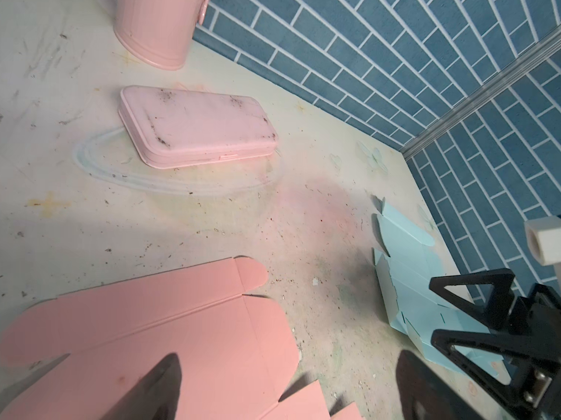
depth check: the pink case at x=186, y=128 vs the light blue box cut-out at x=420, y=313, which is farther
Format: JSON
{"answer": "light blue box cut-out"}
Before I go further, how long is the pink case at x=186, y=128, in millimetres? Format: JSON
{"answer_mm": 200}
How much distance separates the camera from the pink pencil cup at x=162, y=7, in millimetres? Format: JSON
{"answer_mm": 295}
